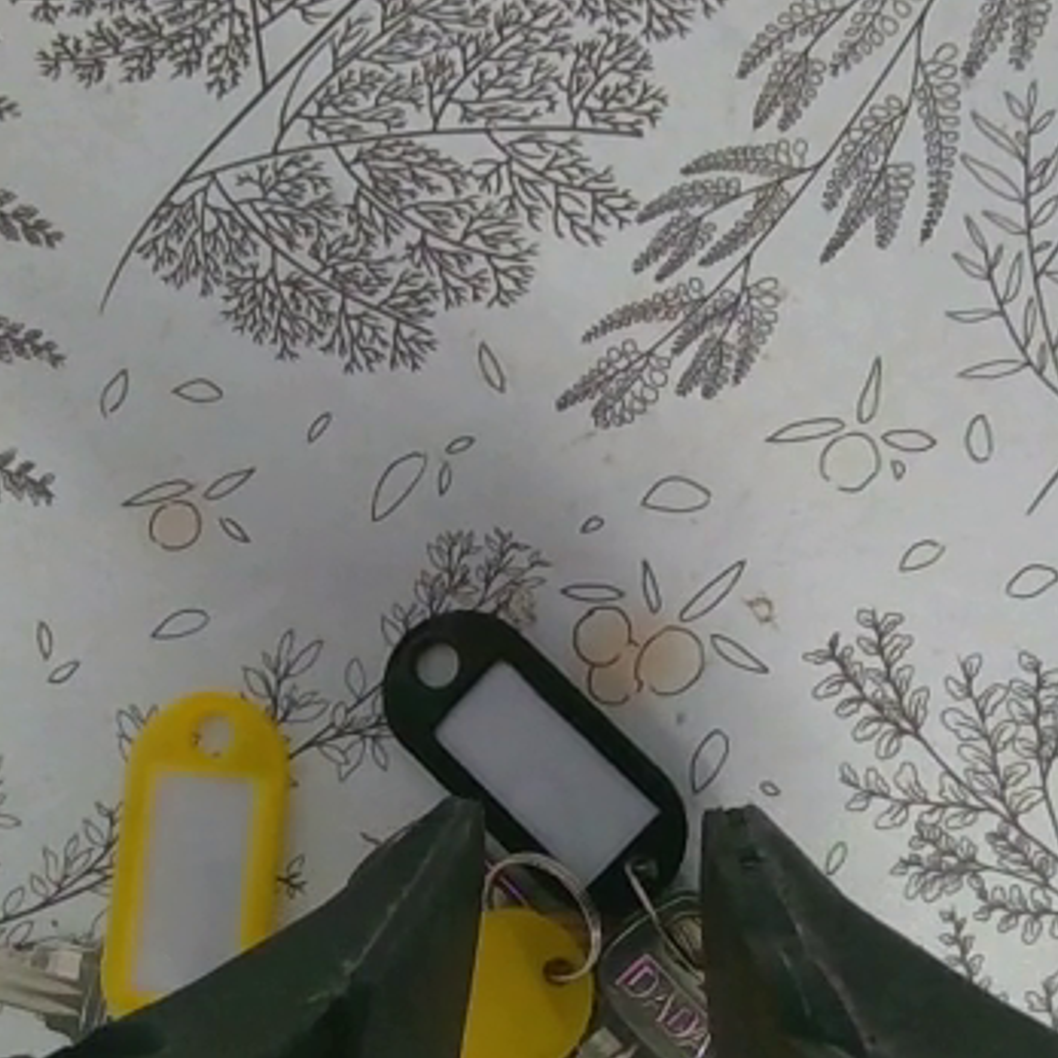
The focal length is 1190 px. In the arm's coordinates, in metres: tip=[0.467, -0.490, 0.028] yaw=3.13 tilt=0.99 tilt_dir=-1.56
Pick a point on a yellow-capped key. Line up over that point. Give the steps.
Yellow-capped key: at (495, 998)
Spot straight below the gripper: (588, 831)
Error right in the picture ≈ -0.013 m
Error up in the picture ≈ -0.022 m
Picture right, in the arm's axes = (cos(yaw), sin(yaw)) = (cos(3.13), sin(3.13)) = (-1.000, 0.012)
Picture up, in the arm's axes = (-sin(yaw), cos(yaw)) = (-0.012, -1.000)
Move = error right · picture right + error up · picture up = -0.013 · (-1.000, 0.012) + (-0.022) · (-0.012, -1.000) = (0.013, 0.022) m
Goal = tip + move = (0.467, -0.490) + (0.013, 0.022) = (0.480, -0.468) m
Distance to move = √(0.013² + 0.022²) = 0.026 m
Lined up already (within 0.02 m)? 0.026 ≥ 0.02, so no
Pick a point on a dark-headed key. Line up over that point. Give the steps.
Dark-headed key: at (669, 1004)
Spot straight below the gripper: (588, 831)
Error right in the picture ≈ 0.010 m
Error up in the picture ≈ -0.023 m
Picture right, in the arm's axes = (cos(yaw), sin(yaw)) = (cos(3.13), sin(3.13)) = (-1.000, 0.012)
Picture up, in the arm's axes = (-sin(yaw), cos(yaw)) = (-0.012, -1.000)
Move = error right · picture right + error up · picture up = 0.010 · (-1.000, 0.012) + (-0.023) · (-0.012, -1.000) = (-0.010, 0.023) m
Goal = tip + move = (0.467, -0.490) + (-0.010, 0.023) = (0.457, -0.467) m
Distance to move = √((-0.010)² + 0.023²) = 0.025 m
Lined up already (within 0.02 m)? 0.025 ≥ 0.02, so no
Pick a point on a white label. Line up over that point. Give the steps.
White label: at (532, 745)
Spot straight below the gripper: (588, 831)
Error right in the picture ≈ -0.008 m
Error up in the picture ≈ 0.011 m
Picture right, in the arm's axes = (cos(yaw), sin(yaw)) = (cos(3.13), sin(3.13)) = (-1.000, 0.012)
Picture up, in the arm's axes = (-sin(yaw), cos(yaw)) = (-0.012, -1.000)
Move = error right · picture right + error up · picture up = -0.008 · (-1.000, 0.012) + 0.011 · (-0.012, -1.000) = (0.008, -0.011) m
Goal = tip + move = (0.467, -0.490) + (0.008, -0.011) = (0.475, -0.501) m
Distance to move = √(0.008² + (-0.011)²) = 0.014 m
Lined up already (within 0.02 m)? 0.014 < 0.02, so yes
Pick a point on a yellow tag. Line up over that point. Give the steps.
Yellow tag: at (193, 852)
Spot straight below the gripper: (588, 831)
Error right in the picture ≈ -0.054 m
Error up in the picture ≈ -0.004 m
Picture right, in the arm's axes = (cos(yaw), sin(yaw)) = (cos(3.13), sin(3.13)) = (-1.000, 0.012)
Picture up, in the arm's axes = (-sin(yaw), cos(yaw)) = (-0.012, -1.000)
Move = error right · picture right + error up · picture up = -0.054 · (-1.000, 0.012) + (-0.004) · (-0.012, -1.000) = (0.054, 0.003) m
Goal = tip + move = (0.467, -0.490) + (0.054, 0.003) = (0.521, -0.487) m
Distance to move = √(0.054² + 0.003²) = 0.054 m
Lined up already (within 0.02 m)? 0.054 ≥ 0.02, so no
